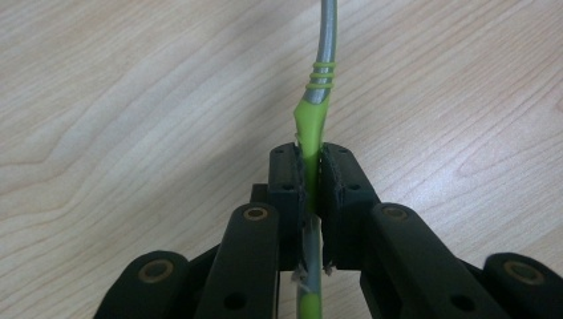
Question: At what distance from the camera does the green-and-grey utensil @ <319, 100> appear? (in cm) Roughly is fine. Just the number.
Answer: 10

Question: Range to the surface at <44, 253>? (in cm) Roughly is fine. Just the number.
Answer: 14

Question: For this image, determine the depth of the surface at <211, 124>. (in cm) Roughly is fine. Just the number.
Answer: 14

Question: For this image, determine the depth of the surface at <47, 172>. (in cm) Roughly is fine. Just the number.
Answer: 14

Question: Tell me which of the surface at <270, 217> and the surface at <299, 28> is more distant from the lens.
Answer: surface at <299, 28>

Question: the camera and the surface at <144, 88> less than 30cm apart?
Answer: yes

